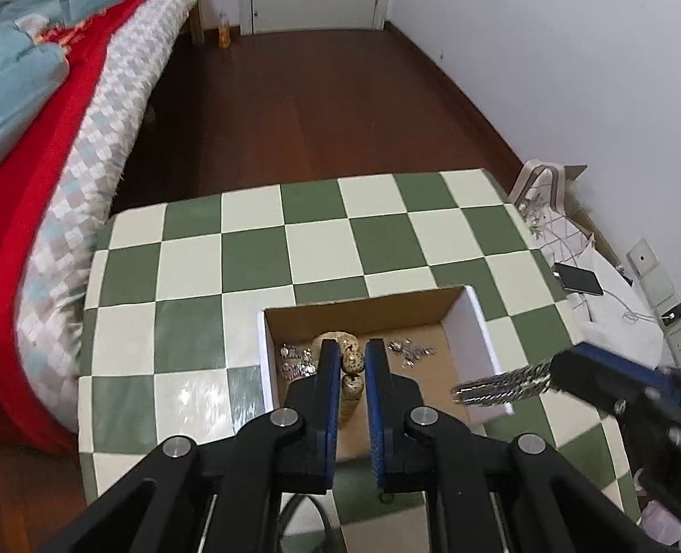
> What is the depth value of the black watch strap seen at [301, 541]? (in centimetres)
The depth is 21.8cm.
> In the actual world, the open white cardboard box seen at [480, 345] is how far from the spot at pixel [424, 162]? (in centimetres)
Around 96.5cm, point to point.
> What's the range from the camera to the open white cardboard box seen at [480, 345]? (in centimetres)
The depth is 25.8cm.
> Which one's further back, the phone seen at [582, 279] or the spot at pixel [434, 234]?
The phone seen at [582, 279].
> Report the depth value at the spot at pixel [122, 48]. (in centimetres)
Its depth is about 60.0cm.
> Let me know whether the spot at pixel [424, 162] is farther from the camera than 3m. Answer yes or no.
no
